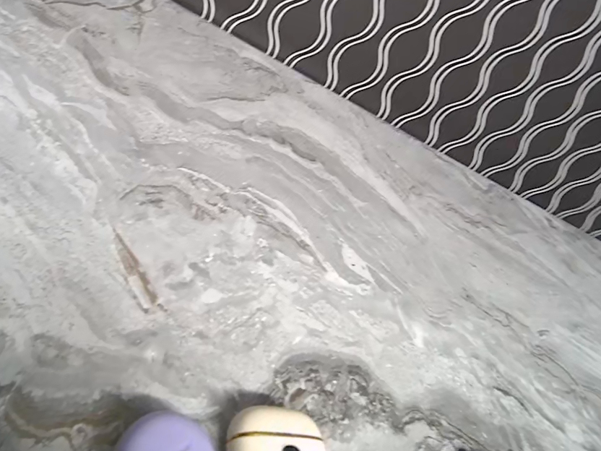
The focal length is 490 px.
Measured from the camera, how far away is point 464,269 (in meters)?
0.493

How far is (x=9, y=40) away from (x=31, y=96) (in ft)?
0.162

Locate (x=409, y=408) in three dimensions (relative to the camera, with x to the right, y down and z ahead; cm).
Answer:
(6.9, 11.3, 34.1)

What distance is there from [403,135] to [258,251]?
0.317 m

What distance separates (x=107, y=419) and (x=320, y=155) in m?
0.297

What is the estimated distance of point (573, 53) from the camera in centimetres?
59.8

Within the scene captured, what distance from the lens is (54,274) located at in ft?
0.771

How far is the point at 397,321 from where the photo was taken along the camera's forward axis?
385mm

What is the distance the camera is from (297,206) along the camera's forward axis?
1.279 feet

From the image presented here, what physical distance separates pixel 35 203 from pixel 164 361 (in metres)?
0.107

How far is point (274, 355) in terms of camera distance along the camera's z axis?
294 millimetres

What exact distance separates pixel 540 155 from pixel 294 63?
0.368 meters

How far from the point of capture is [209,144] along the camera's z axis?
0.366 meters

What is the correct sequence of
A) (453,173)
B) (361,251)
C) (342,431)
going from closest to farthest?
(342,431) → (361,251) → (453,173)

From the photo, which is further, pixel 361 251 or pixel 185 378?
pixel 361 251

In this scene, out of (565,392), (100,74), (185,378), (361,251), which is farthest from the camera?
(565,392)

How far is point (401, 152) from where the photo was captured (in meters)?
0.558

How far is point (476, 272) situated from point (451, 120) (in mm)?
219

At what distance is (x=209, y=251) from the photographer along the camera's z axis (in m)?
0.307

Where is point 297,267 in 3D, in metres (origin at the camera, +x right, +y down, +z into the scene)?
(-0.005, 0.027, 0.350)

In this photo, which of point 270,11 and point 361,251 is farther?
point 270,11

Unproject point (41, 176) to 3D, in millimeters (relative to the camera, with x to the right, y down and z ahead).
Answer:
(-149, -26, 260)

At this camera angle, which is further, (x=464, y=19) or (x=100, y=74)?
(x=464, y=19)
